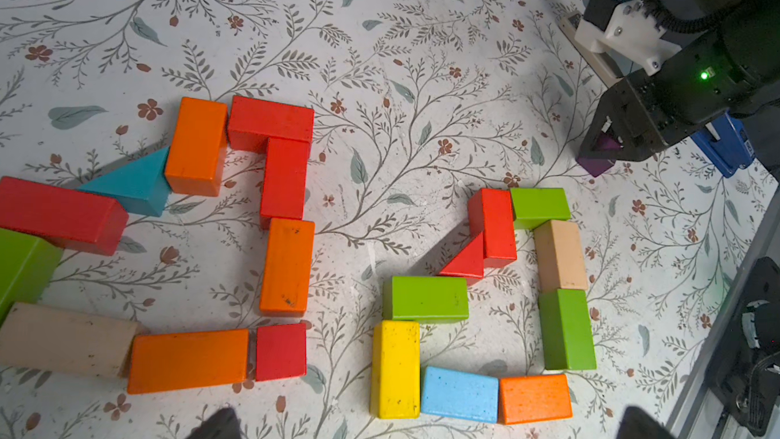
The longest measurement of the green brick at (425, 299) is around 64 mm.
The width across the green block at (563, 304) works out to 40 mm.
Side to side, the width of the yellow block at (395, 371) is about 33 mm.
